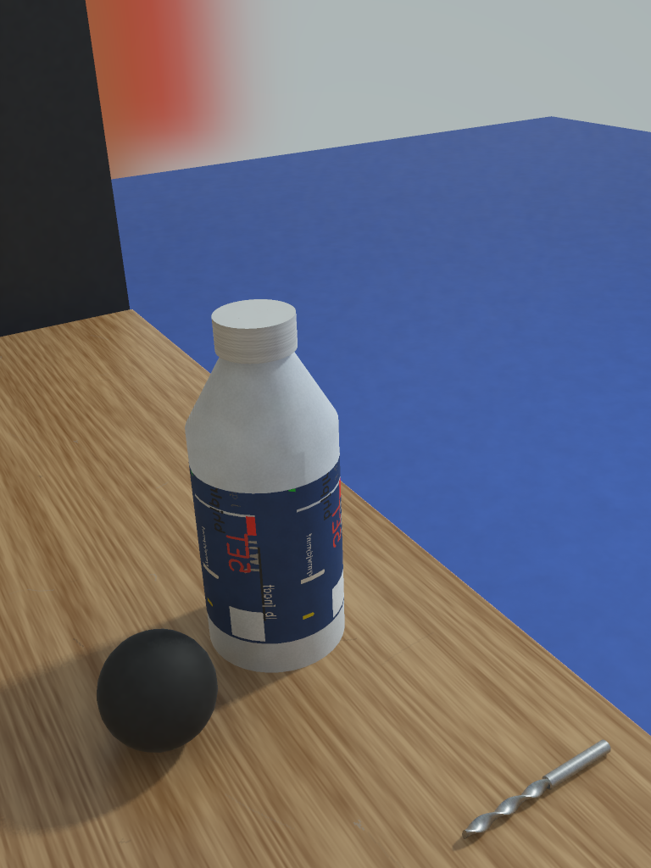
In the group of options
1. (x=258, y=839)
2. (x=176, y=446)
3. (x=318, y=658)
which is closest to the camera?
(x=258, y=839)

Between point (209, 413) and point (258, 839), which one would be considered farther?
point (209, 413)

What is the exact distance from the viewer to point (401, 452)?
1.984 metres

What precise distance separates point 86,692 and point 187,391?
0.915 feet

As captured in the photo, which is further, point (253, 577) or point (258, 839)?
point (253, 577)

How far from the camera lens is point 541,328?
2616 millimetres

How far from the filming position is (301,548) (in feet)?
1.087

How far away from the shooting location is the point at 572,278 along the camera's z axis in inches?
118.53

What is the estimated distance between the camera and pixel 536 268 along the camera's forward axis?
312.2 centimetres

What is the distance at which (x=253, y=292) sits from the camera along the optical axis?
299.1 cm

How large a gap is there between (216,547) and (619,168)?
4.682 metres

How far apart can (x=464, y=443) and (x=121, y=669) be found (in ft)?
5.738

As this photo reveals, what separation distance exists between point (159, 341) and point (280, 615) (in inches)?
14.98

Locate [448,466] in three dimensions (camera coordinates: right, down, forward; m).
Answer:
(0.267, 0.071, 1.921)

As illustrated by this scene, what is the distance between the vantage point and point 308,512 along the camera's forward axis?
32.6 cm

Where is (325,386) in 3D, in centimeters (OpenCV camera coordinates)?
(-0.1, -12.2, 230.5)

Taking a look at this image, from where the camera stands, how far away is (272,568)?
0.332m
